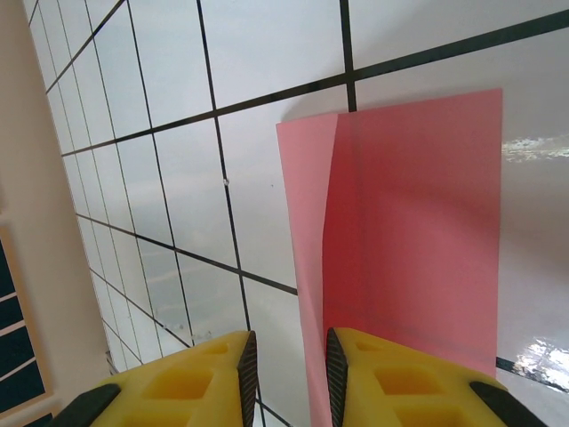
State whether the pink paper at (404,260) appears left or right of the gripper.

right

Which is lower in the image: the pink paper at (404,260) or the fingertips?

the fingertips

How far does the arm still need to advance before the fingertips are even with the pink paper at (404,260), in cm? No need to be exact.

approx. 4 centimeters

